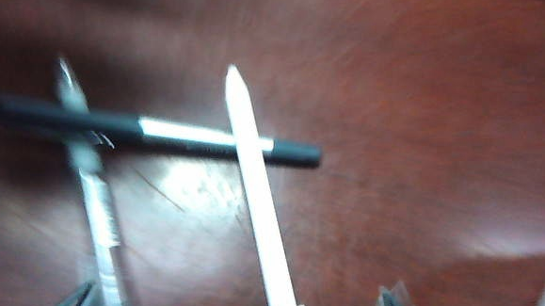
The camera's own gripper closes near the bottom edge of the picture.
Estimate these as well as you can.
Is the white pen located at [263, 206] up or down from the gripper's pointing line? Down
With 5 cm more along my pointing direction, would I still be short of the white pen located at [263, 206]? Yes
